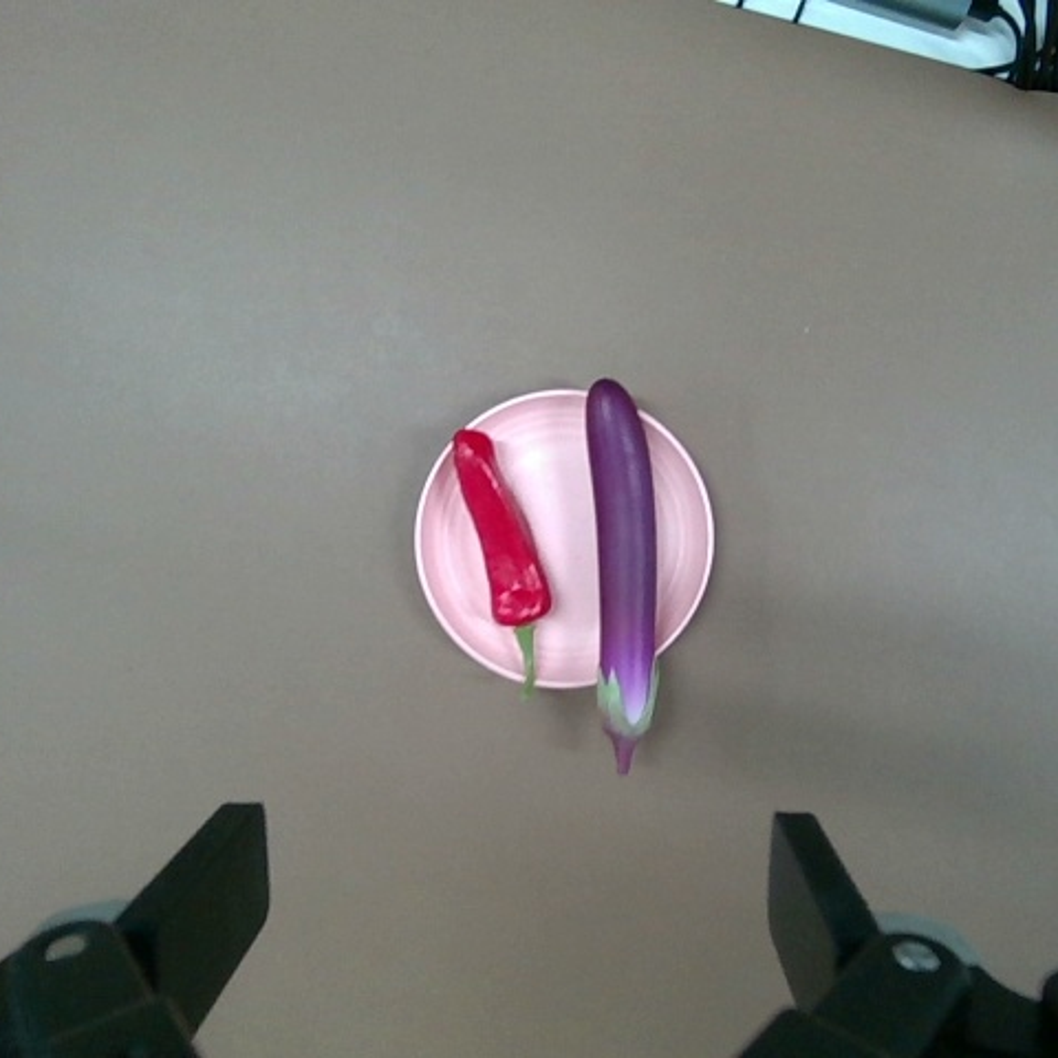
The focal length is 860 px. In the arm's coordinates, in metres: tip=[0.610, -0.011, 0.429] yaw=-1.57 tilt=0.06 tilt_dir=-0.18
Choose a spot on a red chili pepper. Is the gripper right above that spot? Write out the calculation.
Red chili pepper: pixel (519, 589)
Spot straight below the gripper: (553, 611)
Gap right in the image ~ -0.021 m
Gap up in the image ~ 0.019 m
Image right, in the arm's axes = (cos(yaw), sin(yaw)) = (cos(-1.57), sin(-1.57)) = (0.001, -1.000)
Image up, in the arm's axes = (-sin(yaw), cos(yaw)) = (1.000, 0.001)
Move = gap right * image right + gap up * image up = -0.021 * (0.001, -1.000) + 0.019 * (1.000, 0.001) = (0.019, 0.021) m
Target = tip + move = (0.610, -0.011) + (0.019, 0.021) = (0.629, 0.010) m
Distance to move = sqrt(0.019**2 + 0.021**2) = 0.028 m
Lined up (within 0.02 m)? 0.028 >= 0.02, so no
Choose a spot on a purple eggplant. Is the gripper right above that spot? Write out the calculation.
Purple eggplant: pixel (622, 483)
Spot straight below the gripper: (553, 611)
Gap right in the image ~ 0.046 m
Gap up in the image ~ 0.086 m
Image right, in the arm's axes = (cos(yaw), sin(yaw)) = (cos(-1.57), sin(-1.57)) = (0.001, -1.000)
Image up, in the arm's axes = (-sin(yaw), cos(yaw)) = (1.000, 0.001)
Move = gap right * image right + gap up * image up = 0.046 * (0.001, -1.000) + 0.086 * (1.000, 0.001) = (0.086, -0.046) m
Target = tip + move = (0.610, -0.011) + (0.086, -0.046) = (0.696, -0.057) m
Distance to move = sqrt(0.086**2 + (-0.046)**2) = 0.098 m
Lined up (within 0.02 m)? 0.098 >= 0.02, so no
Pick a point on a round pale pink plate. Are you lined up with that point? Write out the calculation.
Round pale pink plate: pixel (538, 428)
Spot straight below the gripper: (553, 611)
Gap right in the image ~ -0.007 m
Gap up in the image ~ 0.126 m
Image right, in the arm's axes = (cos(yaw), sin(yaw)) = (cos(-1.57), sin(-1.57)) = (0.001, -1.000)
Image up, in the arm's axes = (-sin(yaw), cos(yaw)) = (1.000, 0.001)
Move = gap right * image right + gap up * image up = -0.007 * (0.001, -1.000) + 0.126 * (1.000, 0.001) = (0.126, 0.007) m
Target = tip + move = (0.610, -0.011) + (0.126, 0.007) = (0.736, -0.004) m
Distance to move = sqrt(0.126**2 + 0.007**2) = 0.126 m
Lined up (within 0.02 m)? 0.126 >= 0.02, so no
